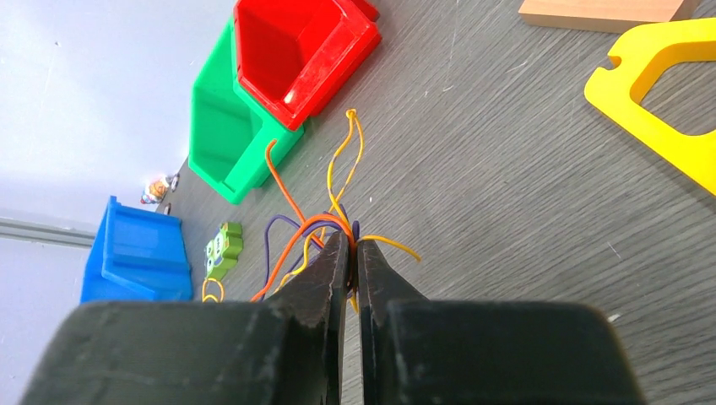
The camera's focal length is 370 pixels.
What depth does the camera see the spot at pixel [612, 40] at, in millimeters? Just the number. 174
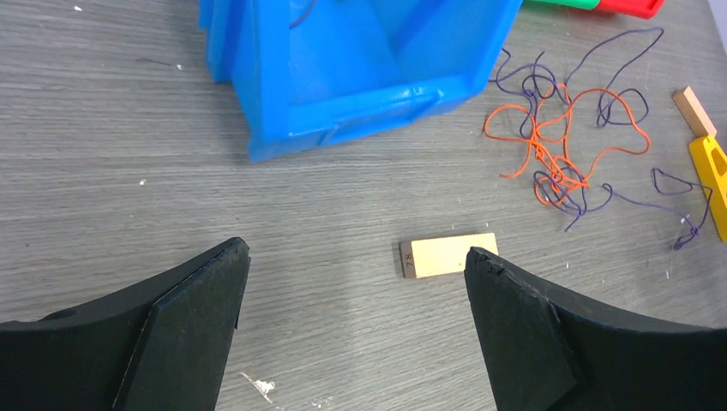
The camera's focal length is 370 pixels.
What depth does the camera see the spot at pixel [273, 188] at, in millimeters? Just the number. 225
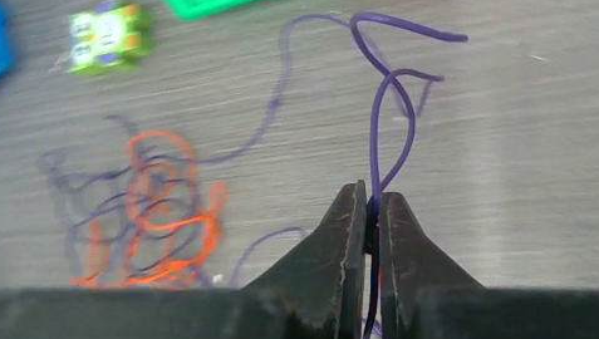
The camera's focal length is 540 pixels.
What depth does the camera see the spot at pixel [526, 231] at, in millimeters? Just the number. 309
